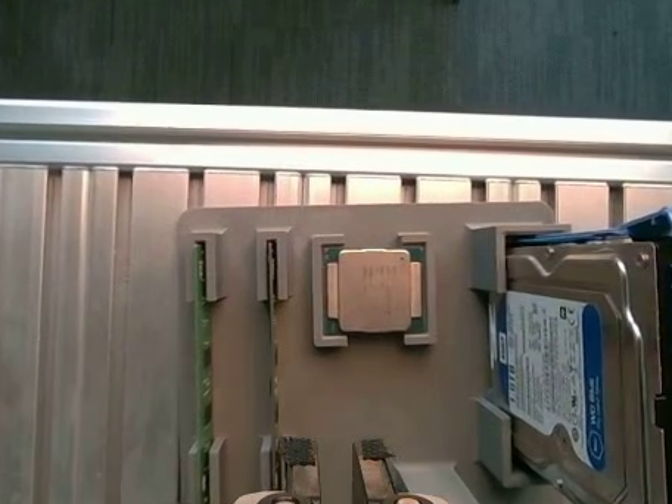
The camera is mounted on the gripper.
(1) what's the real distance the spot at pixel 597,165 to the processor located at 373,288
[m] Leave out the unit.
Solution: 0.152
